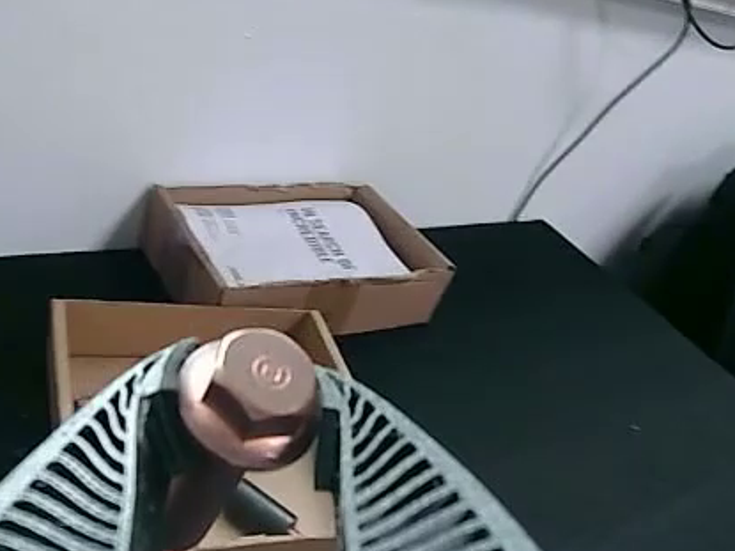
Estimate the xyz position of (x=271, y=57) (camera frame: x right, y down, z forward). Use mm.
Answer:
(-66, -150, 548)

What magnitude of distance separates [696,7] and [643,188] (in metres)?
0.214

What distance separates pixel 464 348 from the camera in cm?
59.2

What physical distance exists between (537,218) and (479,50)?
0.799 feet

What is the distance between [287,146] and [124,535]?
0.530m

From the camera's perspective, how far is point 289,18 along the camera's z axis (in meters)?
0.537

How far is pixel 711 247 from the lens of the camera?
912 millimetres

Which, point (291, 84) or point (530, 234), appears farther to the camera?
point (530, 234)

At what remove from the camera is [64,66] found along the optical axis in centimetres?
47.2

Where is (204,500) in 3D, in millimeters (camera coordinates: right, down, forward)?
(-25, 35, 122)

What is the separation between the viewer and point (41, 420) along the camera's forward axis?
41.4 cm

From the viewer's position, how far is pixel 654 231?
0.972 m

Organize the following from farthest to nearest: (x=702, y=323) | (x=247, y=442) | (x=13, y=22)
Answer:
1. (x=702, y=323)
2. (x=13, y=22)
3. (x=247, y=442)

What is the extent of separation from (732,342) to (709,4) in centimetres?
35.0

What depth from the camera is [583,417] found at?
0.560m

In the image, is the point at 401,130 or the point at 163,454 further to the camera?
the point at 401,130

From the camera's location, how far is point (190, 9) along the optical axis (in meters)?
0.495

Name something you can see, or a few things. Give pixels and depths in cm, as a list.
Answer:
- copper bolt [245, 404]: 11.2 cm
